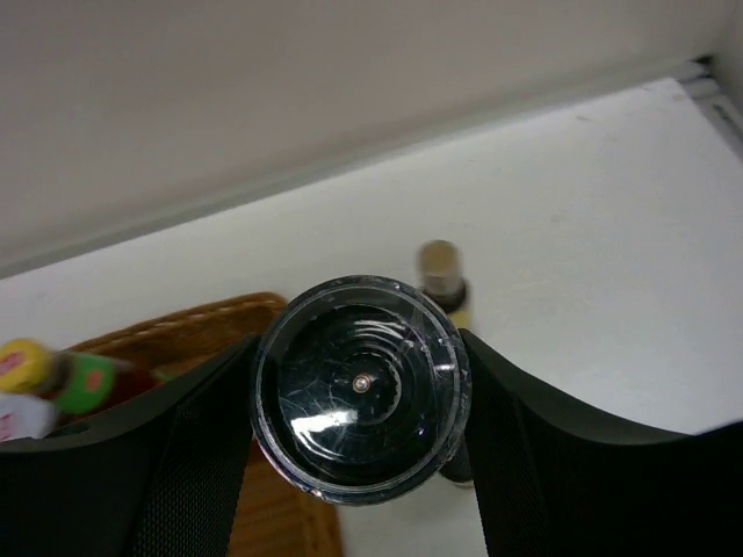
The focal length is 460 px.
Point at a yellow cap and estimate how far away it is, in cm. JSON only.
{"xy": [24, 359], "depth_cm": 27.0}
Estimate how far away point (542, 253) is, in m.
0.445
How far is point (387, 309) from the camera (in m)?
0.132
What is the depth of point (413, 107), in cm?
51.8
